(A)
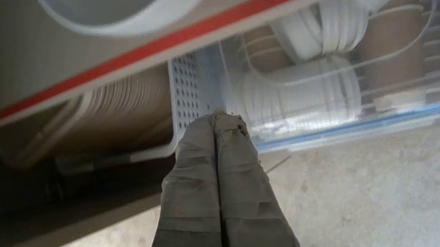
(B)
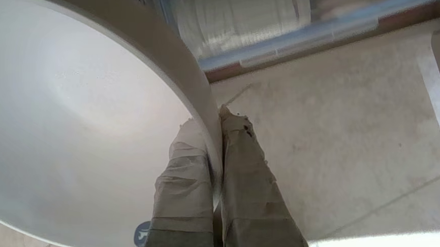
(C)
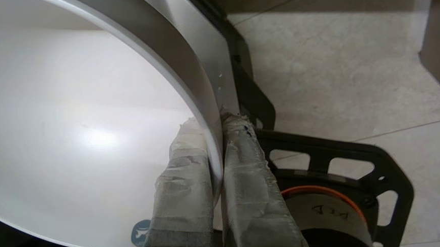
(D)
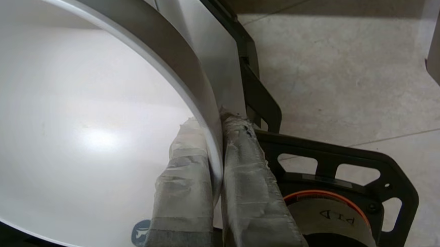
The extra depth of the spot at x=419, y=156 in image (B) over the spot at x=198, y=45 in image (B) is 221 millimeters.
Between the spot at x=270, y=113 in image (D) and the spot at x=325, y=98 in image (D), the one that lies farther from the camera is the spot at x=325, y=98 in image (D).
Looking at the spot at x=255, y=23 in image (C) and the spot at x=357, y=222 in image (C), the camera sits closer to the spot at x=357, y=222 in image (C).
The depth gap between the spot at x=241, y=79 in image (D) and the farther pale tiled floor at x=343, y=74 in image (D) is 187 millimeters.
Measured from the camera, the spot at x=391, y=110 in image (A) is 339 millimeters away.
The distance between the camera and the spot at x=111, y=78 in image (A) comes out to 237 millimeters.
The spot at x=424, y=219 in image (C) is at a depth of 826 millimeters.
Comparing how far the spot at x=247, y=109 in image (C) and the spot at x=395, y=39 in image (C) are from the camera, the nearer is the spot at x=247, y=109 in image (C).
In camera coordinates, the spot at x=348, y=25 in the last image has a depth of 651 millimeters.
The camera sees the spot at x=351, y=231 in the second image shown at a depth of 659 millimeters.
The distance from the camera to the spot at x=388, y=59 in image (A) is 344 millimeters.
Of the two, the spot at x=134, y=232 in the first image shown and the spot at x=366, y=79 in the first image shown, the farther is the spot at x=134, y=232 in the first image shown.
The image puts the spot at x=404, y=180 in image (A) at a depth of 599 millimeters.
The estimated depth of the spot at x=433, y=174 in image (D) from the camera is 767 millimeters.
